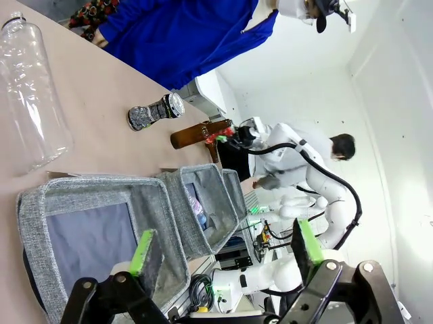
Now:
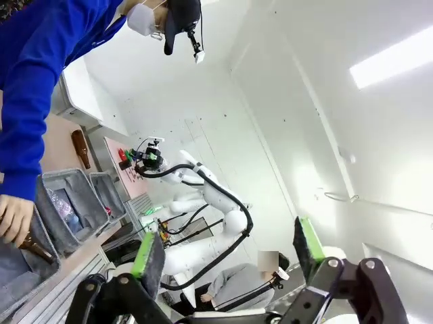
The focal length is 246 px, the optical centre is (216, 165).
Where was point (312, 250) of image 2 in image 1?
on the gripper
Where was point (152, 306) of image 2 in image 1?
on the gripper
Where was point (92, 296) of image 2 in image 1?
on the gripper
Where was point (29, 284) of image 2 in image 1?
hidden
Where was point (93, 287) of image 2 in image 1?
on the gripper
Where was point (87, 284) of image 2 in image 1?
on the gripper
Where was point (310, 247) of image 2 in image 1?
on the gripper
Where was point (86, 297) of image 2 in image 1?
on the gripper
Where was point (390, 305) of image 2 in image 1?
on the gripper
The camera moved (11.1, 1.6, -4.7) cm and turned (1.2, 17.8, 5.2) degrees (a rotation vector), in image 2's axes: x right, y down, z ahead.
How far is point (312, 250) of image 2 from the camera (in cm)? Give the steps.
Same point in image 1: it moves with the camera, so can't triangulate
Depth: about 10.8 cm
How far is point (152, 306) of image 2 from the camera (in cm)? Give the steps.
Same point in image 1: it moves with the camera, so can't triangulate
Depth: about 7.9 cm
